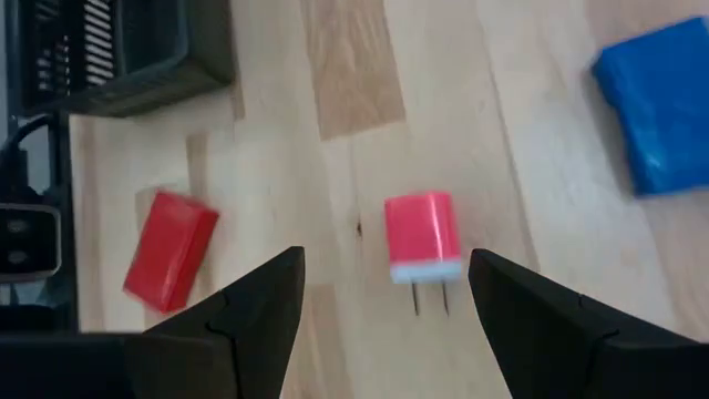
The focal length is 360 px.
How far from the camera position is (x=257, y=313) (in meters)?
0.07

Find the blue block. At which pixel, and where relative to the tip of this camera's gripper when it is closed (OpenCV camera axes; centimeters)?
(661, 102), offset (10.4, -5.6, 2.4)

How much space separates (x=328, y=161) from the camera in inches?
7.49

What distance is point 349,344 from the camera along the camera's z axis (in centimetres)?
17.7

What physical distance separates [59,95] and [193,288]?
0.13m

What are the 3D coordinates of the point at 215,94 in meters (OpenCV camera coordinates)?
(-0.085, -0.065, 0.217)

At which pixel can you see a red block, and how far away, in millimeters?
(167, 249), 195 millimeters

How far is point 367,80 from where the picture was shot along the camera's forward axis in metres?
0.19

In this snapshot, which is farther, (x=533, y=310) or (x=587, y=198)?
(x=587, y=198)

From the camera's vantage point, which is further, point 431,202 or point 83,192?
point 83,192

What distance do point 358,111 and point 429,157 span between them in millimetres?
45

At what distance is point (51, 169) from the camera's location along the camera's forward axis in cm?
24.7

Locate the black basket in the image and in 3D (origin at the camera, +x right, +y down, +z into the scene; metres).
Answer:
(111, 50), at (-0.161, -0.100, 0.235)

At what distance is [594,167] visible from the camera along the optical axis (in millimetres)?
153

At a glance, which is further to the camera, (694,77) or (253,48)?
(253,48)

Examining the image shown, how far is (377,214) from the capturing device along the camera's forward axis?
180mm

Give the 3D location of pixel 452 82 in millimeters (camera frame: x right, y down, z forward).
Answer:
(48, -58, 175)

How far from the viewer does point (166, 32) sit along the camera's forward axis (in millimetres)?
230

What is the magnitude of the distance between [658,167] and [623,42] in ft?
0.17

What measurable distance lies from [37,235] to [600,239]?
1.010 feet
